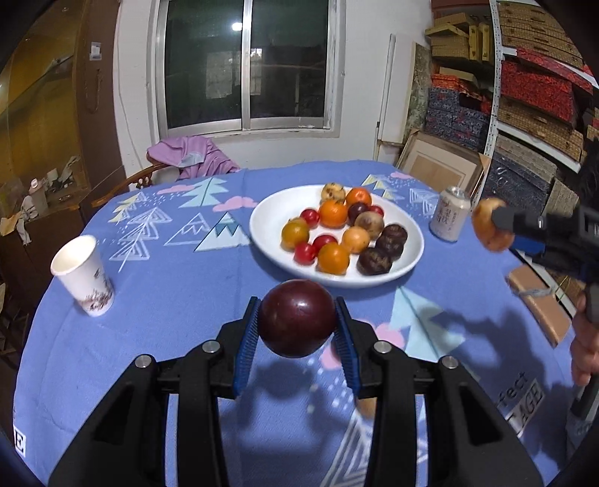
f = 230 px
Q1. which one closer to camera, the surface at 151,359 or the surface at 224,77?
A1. The surface at 151,359

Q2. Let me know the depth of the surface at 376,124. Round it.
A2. 1.35 m

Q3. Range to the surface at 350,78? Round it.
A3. 1.13 m

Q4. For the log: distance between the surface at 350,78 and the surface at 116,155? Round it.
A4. 1.48 m

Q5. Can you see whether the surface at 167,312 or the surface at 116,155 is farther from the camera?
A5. The surface at 116,155

